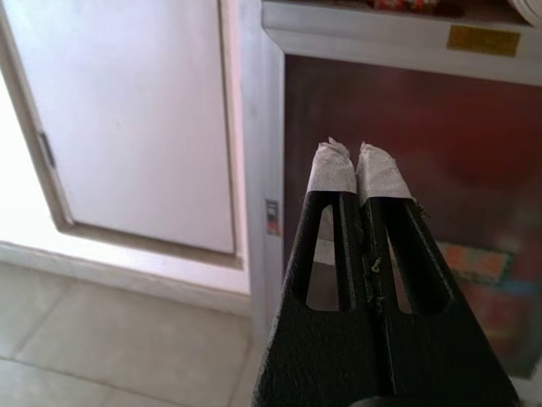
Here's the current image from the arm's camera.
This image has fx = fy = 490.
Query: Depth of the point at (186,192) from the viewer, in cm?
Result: Roughly 127 cm from the viewpoint.
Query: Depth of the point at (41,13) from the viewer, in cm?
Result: Roughly 107 cm from the viewpoint.
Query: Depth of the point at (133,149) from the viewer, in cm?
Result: Roughly 124 cm from the viewpoint.
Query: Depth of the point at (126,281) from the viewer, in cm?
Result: Roughly 152 cm from the viewpoint.
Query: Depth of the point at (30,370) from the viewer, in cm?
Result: Roughly 135 cm from the viewpoint.
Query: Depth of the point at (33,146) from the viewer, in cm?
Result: Roughly 131 cm from the viewpoint.
